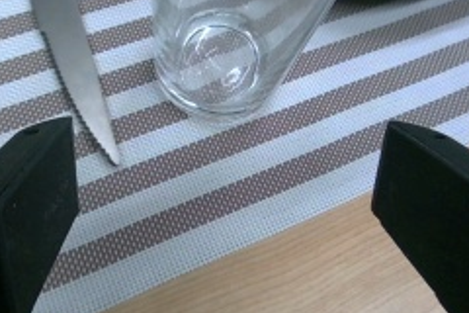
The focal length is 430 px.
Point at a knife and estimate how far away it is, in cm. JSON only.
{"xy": [67, 36], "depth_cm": 19.5}
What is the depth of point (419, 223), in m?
0.085
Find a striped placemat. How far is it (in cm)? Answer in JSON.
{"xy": [360, 134], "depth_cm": 19.1}
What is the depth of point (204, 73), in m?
0.152
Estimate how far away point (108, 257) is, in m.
0.166
